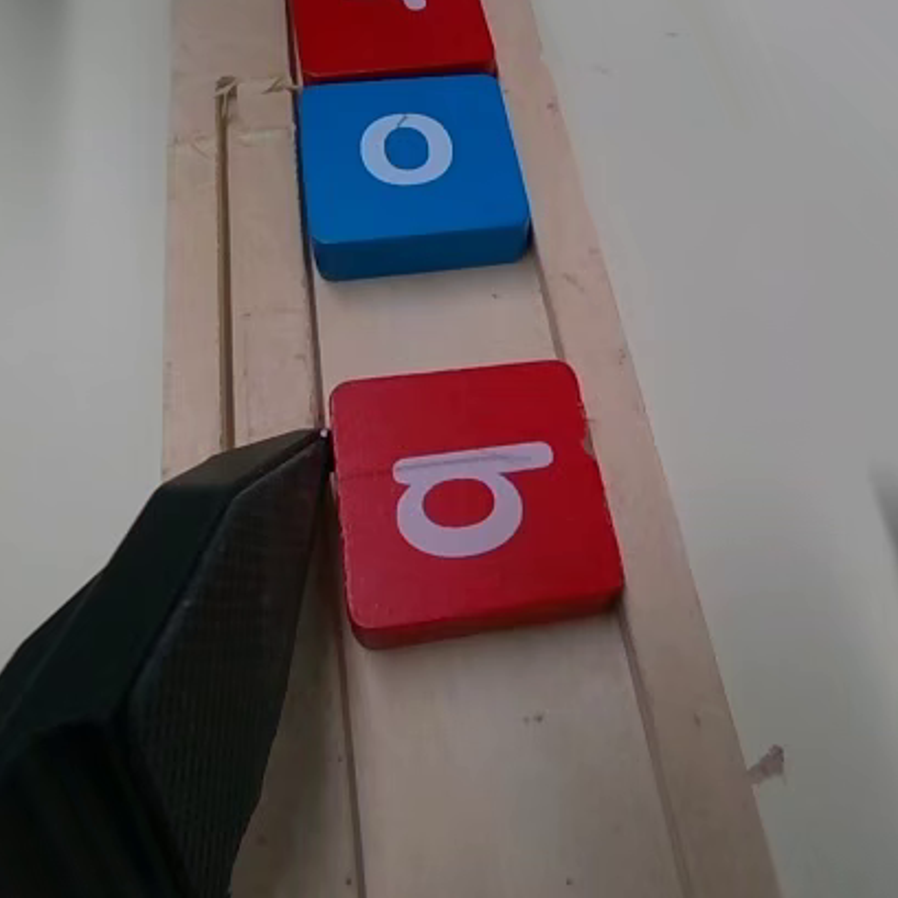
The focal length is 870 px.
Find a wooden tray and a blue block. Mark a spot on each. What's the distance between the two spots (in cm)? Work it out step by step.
Wooden tray: at (532, 765), depth ≈ 9.8 cm
Blue block: at (409, 165), depth ≈ 13.0 cm
Gap across the image ≈ 7.8 cm
Depth gap = 13.0 - 9.8 = 3.2 cm
Distance = √(gap across the image² + depth gap²) = √(7.8² + 3.2²) = 8.4 cm
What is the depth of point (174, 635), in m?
0.06
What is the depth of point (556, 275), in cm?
13.2
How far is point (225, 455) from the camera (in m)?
0.09
